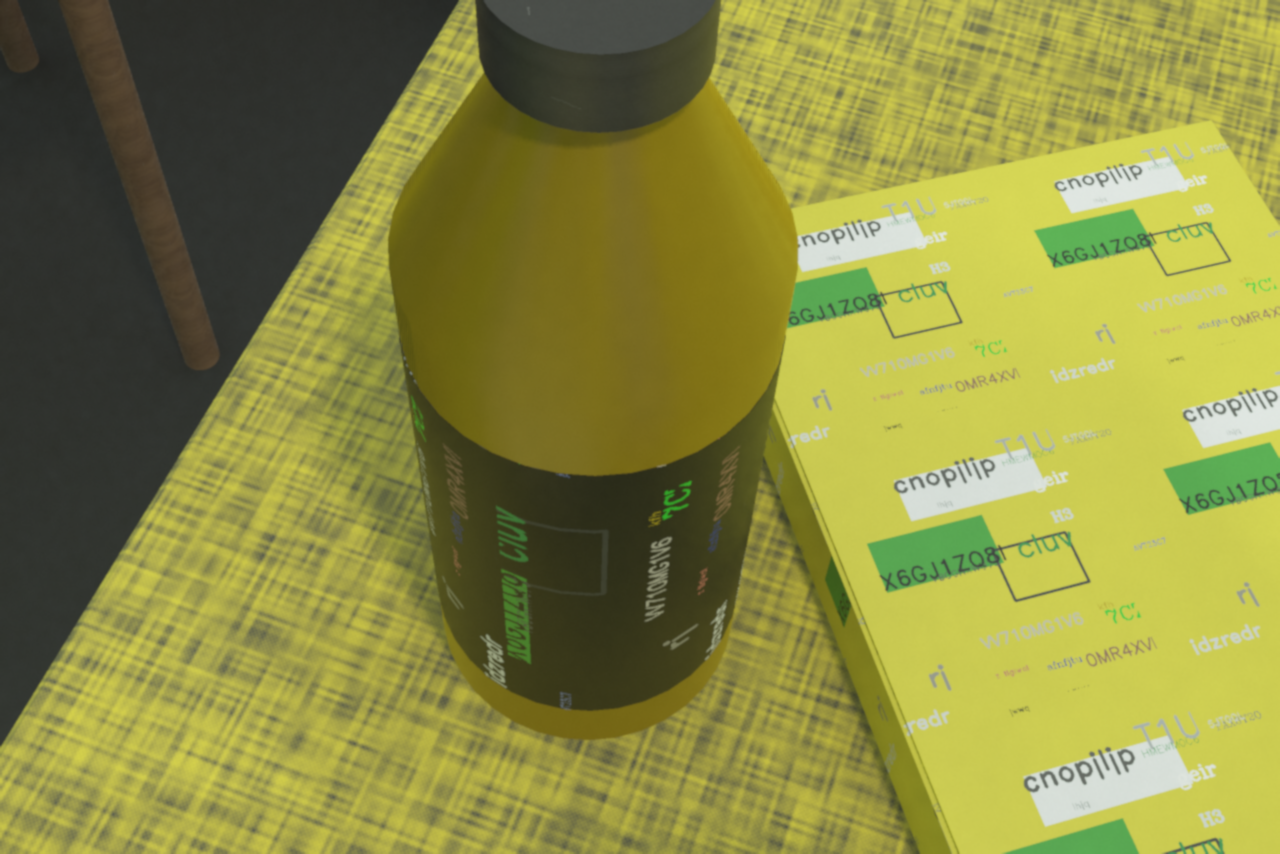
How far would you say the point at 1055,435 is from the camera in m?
0.341

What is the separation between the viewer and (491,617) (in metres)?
0.288

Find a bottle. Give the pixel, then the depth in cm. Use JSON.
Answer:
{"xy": [591, 358], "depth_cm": 21.8}

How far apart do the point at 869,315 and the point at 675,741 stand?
0.102m

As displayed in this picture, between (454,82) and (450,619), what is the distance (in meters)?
0.163

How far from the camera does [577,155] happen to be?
0.204 metres

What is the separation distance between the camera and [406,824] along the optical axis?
312mm

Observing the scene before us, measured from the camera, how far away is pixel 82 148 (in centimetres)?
142.0

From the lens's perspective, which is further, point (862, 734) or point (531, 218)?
point (862, 734)

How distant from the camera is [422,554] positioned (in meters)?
0.343

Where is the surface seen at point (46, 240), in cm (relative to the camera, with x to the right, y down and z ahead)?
(-49.6, -15.6, 136.5)

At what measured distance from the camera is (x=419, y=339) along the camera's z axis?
0.230m

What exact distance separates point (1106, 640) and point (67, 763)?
0.664ft

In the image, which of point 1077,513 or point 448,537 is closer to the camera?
point 448,537

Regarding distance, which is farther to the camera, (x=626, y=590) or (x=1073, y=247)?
(x=1073, y=247)

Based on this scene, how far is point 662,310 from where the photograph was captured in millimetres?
217

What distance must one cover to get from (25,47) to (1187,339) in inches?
51.84

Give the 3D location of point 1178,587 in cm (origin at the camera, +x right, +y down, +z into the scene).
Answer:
(10.6, 3.2, 32.3)
